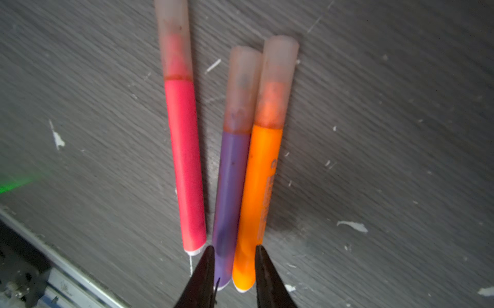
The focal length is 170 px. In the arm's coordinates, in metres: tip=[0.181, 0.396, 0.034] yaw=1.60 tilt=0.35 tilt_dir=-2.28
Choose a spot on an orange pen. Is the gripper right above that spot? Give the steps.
Orange pen: pixel (280, 51)
Spot straight below the gripper: (237, 246)
Offset right in the picture: about 0.019 m
Offset up in the picture: about 0.094 m
Picture right, in the arm's axes = (cos(yaw), sin(yaw)) = (cos(1.60), sin(1.60)) = (-0.029, 1.000)
Picture up, in the arm's axes = (-sin(yaw), cos(yaw)) = (-1.000, -0.029)
Move = offset right * picture right + offset up * picture up = 0.019 * (-0.029, 1.000) + 0.094 * (-1.000, -0.029) = (-0.095, 0.016) m
Goal = tip + move = (0.181, 0.396) + (-0.095, 0.016) = (0.086, 0.412) m
Distance to move = sqrt((-0.095)^2 + 0.016^2) = 0.096 m
Lined up (within 0.02 m)? 0.096 >= 0.02, so no
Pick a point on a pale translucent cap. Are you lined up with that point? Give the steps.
Pale translucent cap: pixel (246, 58)
Spot straight below the gripper: (237, 246)
Offset right in the picture: about 0.004 m
Offset up in the picture: about 0.093 m
Picture right, in the arm's axes = (cos(yaw), sin(yaw)) = (cos(1.60), sin(1.60)) = (-0.029, 1.000)
Picture up, in the arm's axes = (-sin(yaw), cos(yaw)) = (-1.000, -0.029)
Move = offset right * picture right + offset up * picture up = 0.004 * (-0.029, 1.000) + 0.093 * (-1.000, -0.029) = (-0.093, 0.001) m
Goal = tip + move = (0.181, 0.396) + (-0.093, 0.001) = (0.088, 0.397) m
Distance to move = sqrt((-0.093)^2 + 0.001^2) = 0.093 m
Lined up (within 0.02 m)? 0.093 >= 0.02, so no
